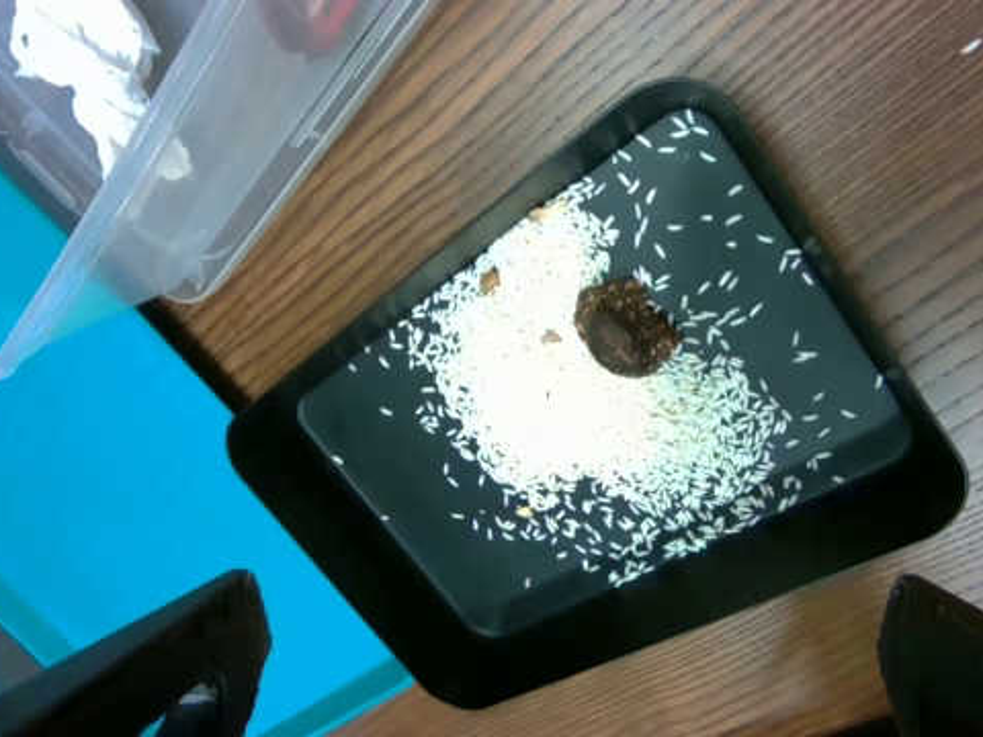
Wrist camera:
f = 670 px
### Would the black tray make it through a 54 cm-wide passage?
yes

### Depth to the black tray, please.
Estimated at 36.1 cm.

